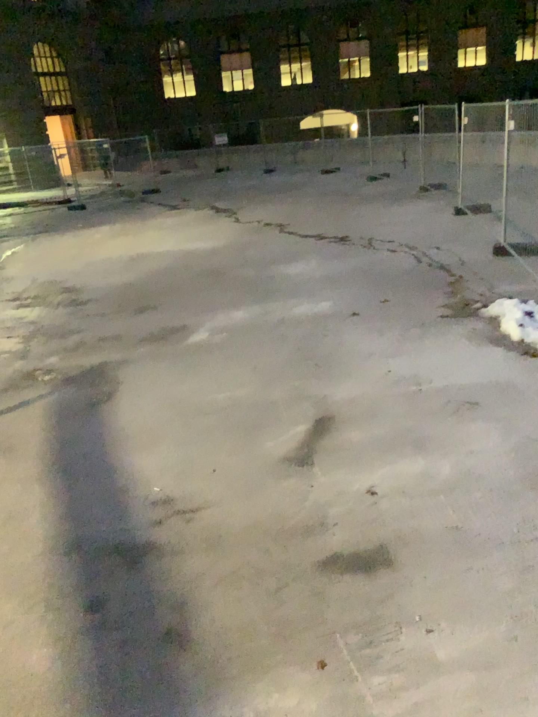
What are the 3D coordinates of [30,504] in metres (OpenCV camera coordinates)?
(-1.48, 0.96, 3.72)

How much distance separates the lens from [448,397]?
14.5 feet

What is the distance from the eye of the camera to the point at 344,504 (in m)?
3.45

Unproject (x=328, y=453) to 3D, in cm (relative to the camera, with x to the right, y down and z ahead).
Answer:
(40, 68, 393)

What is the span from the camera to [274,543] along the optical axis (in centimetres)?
321

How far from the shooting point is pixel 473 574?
287cm

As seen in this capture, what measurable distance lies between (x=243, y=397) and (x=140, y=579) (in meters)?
1.95

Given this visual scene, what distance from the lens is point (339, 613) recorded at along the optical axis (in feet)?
9.02

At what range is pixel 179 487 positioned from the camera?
12.4ft

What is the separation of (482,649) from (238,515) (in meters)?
1.46

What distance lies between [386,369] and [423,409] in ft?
2.26

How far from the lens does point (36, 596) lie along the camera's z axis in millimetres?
3016

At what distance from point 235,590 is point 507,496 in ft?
5.28

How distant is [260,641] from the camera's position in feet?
8.70

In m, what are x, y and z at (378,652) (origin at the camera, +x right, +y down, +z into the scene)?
(0.47, 1.29, 2.54)

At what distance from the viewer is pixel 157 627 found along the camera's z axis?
9.07ft

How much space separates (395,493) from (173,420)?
1839 millimetres

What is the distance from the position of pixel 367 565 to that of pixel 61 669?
148 cm
